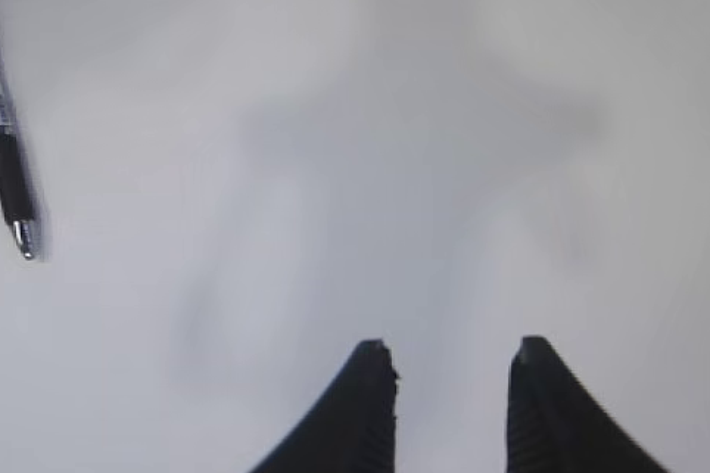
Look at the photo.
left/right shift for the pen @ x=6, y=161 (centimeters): left: 18.4
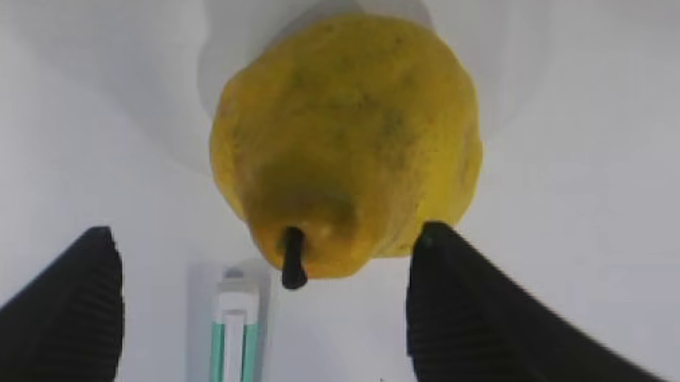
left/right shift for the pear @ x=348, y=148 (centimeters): right: 2.0
